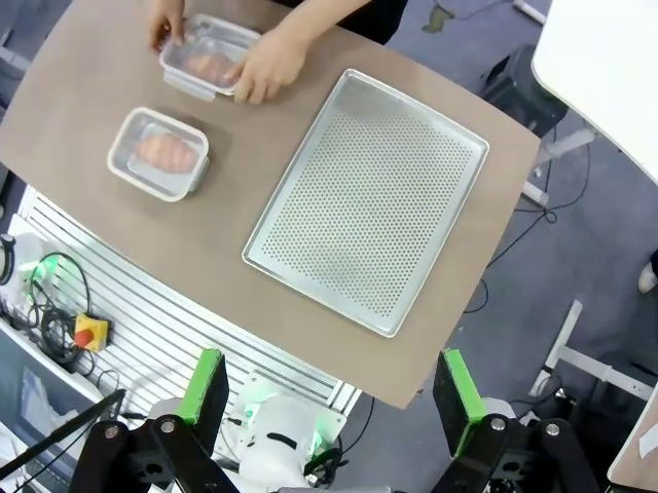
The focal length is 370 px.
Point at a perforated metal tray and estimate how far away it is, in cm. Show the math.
Position in the image: (370, 200)
Edge pixels: (291, 160), (444, 243)
Size in the image = √((444 - 291)² + (243 - 160)²) = 174 px
Real size ≈ 30.8 cm
Depth = focal length · real size / size in the image = 370 · 30.8 / 174 = 65.5 cm
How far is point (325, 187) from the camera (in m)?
0.65
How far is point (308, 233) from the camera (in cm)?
65.3
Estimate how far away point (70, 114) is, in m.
0.65
